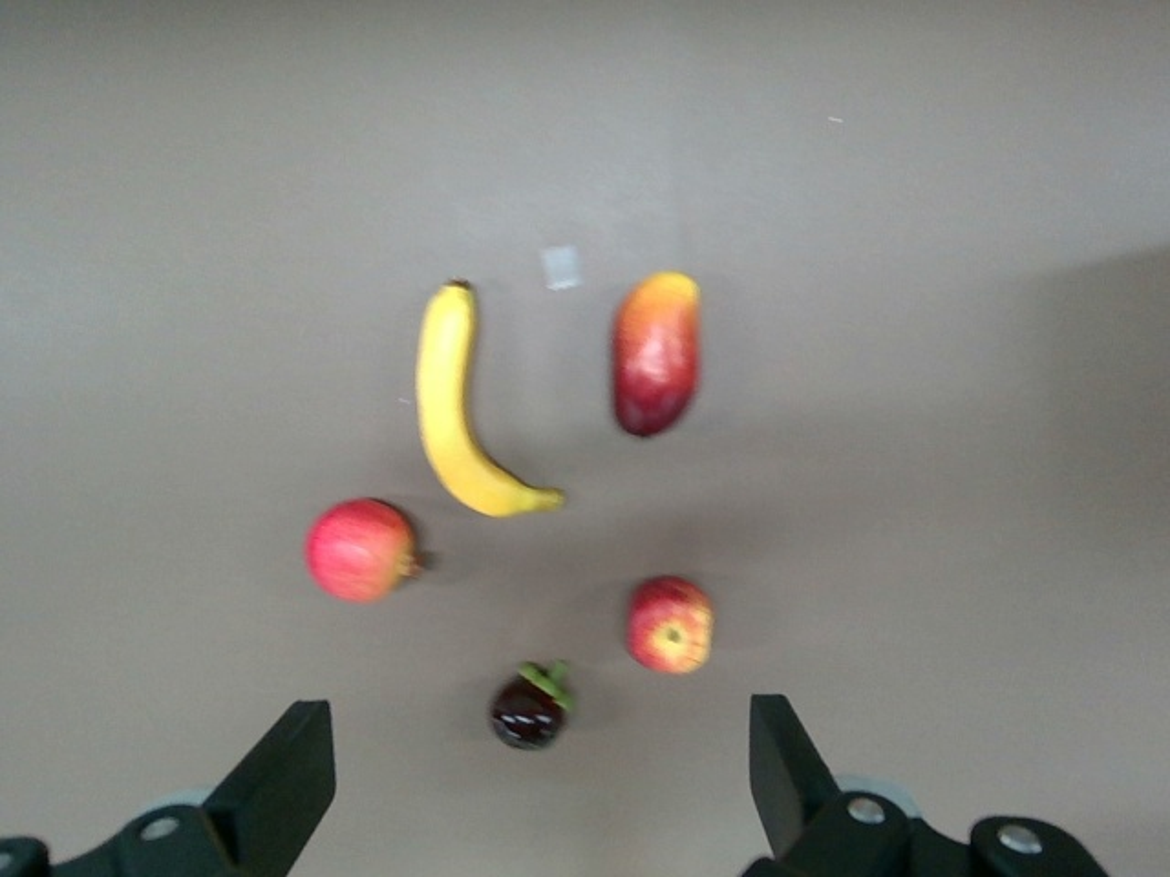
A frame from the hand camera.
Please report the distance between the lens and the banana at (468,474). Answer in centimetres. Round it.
around 54 cm
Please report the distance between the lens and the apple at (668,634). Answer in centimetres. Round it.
around 53 cm
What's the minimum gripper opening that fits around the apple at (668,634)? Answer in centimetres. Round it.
around 6 cm
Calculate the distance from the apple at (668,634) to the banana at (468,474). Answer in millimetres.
around 193 mm
